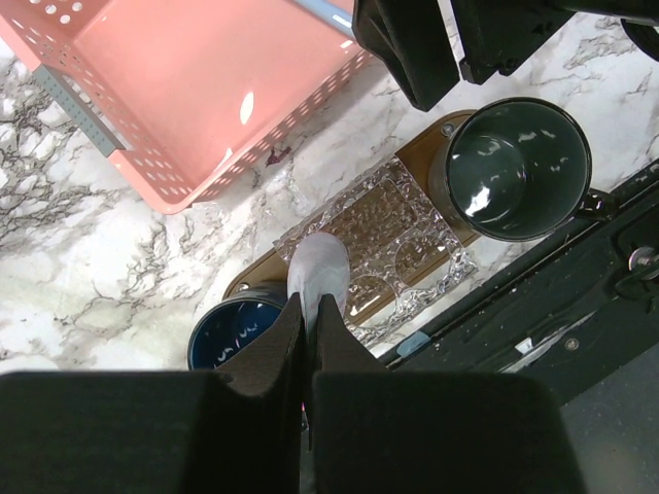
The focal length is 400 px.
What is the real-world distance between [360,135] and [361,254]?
5.64 inches

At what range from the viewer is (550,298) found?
0.376 metres

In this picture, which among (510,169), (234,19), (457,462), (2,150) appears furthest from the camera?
(2,150)

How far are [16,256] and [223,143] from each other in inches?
9.26

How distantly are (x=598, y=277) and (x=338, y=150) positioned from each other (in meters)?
0.268

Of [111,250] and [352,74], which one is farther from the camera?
[111,250]

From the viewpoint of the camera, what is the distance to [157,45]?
359 mm

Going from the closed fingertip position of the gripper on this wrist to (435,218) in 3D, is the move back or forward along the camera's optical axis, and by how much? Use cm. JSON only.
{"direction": "forward", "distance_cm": 11.6}

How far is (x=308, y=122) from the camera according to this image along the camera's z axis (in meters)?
0.365

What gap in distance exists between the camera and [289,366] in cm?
8.5

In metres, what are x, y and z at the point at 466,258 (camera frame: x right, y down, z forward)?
(0.090, 0.005, 0.270)

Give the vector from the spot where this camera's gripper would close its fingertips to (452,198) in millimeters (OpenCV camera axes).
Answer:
(82, -53, 104)

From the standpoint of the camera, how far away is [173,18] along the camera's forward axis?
0.356 m

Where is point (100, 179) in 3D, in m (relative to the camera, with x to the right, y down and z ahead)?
(-0.220, -0.068, 0.378)

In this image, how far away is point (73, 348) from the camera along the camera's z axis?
399 millimetres

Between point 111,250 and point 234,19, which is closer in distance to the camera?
point 234,19

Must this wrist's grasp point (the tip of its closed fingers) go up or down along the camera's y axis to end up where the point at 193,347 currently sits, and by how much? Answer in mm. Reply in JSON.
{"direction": "down", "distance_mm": 47}

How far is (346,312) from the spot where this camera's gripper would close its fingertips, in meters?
0.130

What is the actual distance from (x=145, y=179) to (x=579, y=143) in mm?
295

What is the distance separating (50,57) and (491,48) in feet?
1.068

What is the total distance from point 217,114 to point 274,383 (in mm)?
341

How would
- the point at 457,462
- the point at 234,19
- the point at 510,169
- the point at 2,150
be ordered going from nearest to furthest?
the point at 457,462
the point at 510,169
the point at 234,19
the point at 2,150

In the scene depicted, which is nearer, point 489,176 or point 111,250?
point 489,176

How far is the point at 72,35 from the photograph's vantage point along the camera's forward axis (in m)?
0.356

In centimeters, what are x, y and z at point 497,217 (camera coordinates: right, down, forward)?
(13.6, -2.8, 33.1)

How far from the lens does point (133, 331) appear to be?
1.295 feet

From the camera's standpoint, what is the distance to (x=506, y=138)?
31.8 cm
